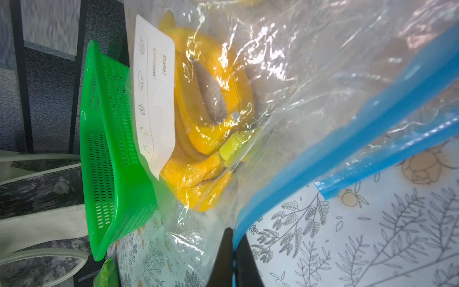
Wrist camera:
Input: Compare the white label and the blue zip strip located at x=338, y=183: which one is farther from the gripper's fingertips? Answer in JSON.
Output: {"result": "white label"}
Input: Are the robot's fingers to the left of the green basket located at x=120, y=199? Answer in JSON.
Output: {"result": false}
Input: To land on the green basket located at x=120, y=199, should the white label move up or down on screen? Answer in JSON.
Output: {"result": "down"}
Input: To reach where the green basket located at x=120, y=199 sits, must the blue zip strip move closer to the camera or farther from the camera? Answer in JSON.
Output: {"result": "farther"}
